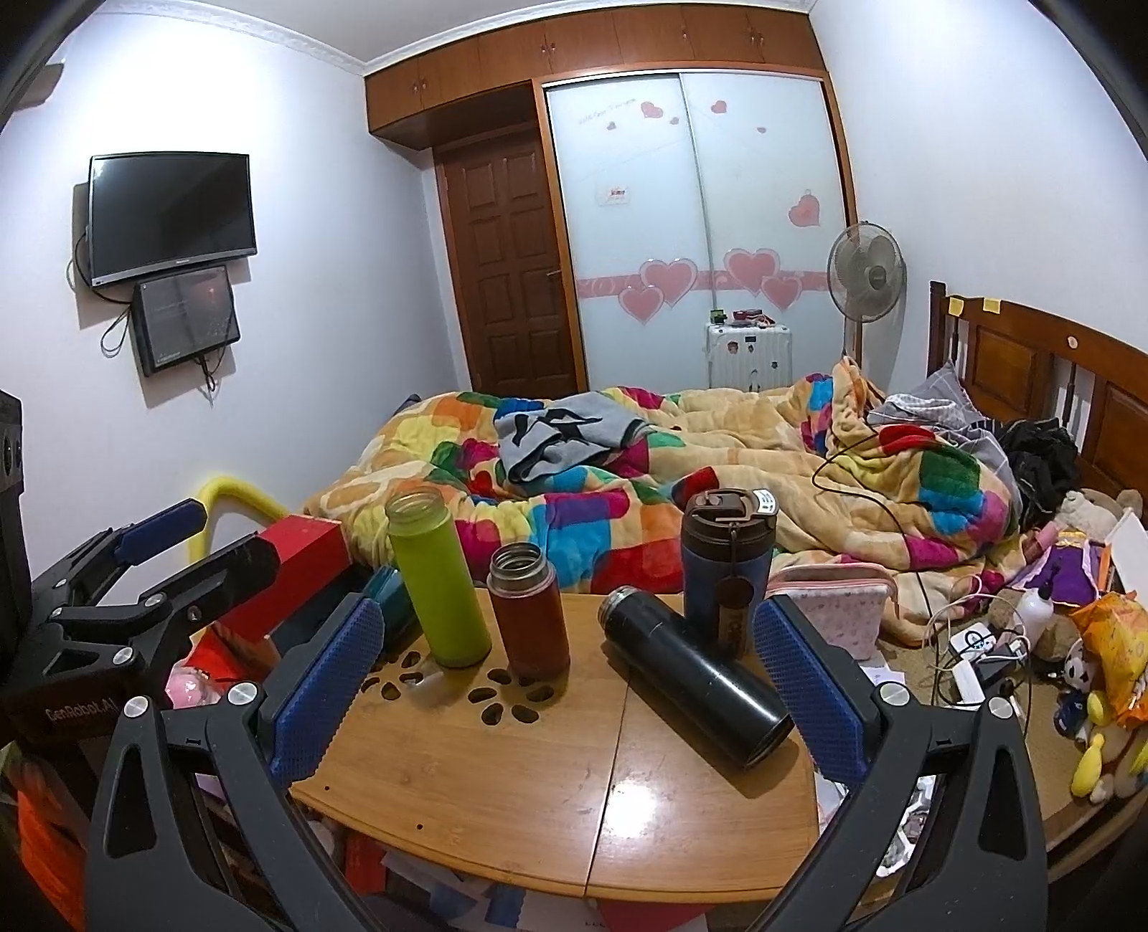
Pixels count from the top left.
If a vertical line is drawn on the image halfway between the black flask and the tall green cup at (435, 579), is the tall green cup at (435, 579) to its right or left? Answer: Left.
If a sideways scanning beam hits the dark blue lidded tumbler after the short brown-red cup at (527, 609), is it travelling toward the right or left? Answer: Right.
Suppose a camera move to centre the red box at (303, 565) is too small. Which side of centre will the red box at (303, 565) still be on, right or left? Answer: Left.
